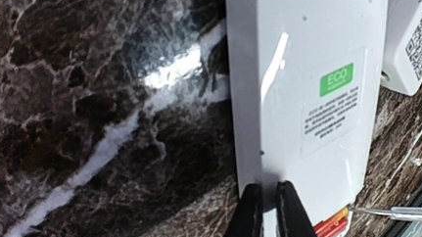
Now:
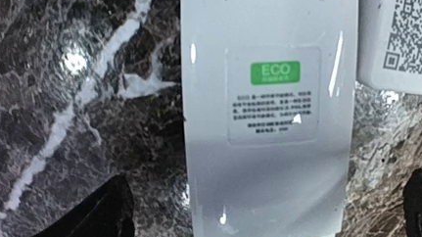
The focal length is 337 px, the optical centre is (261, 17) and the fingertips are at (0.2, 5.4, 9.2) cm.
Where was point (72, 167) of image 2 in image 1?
[115, 194]
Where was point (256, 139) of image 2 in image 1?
[320, 144]
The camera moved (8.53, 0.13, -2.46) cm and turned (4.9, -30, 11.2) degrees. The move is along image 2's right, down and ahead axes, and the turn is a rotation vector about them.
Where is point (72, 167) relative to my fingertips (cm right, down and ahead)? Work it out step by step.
Same point in image 1: (115, 194)
Lens distortion: too large to triangulate
Estimated depth ≈ 10.6 cm
Right of the camera ≈ -7.2 cm
Down from the camera ≈ 5.7 cm
From the fingertips = (right, down, depth) − fingertips = (-7.2, 5.7, 10.6) − (0.2, 5.4, 9.2) = (-7.4, 0.3, 1.4) cm
Would closing now pinch that exact spot? no
